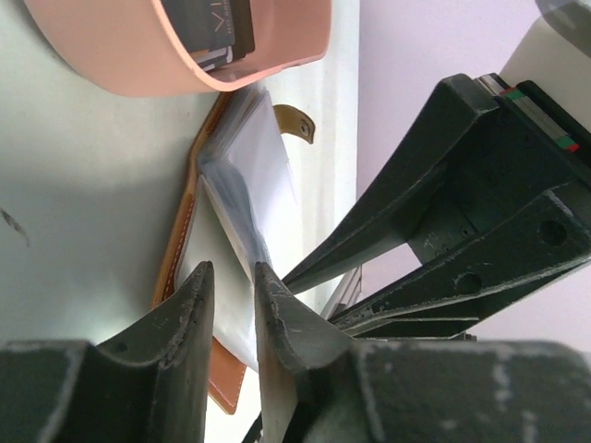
Prompt: Using the pink oval tray located at (112,36) as the baseline, is the card holder located at (223,357) closer to the camera or farther from it?
Response: Farther

Prompt: right or left: where does the card holder located at (223,357) have to go to get to the pink oval tray located at (112,36)?
Response: Left

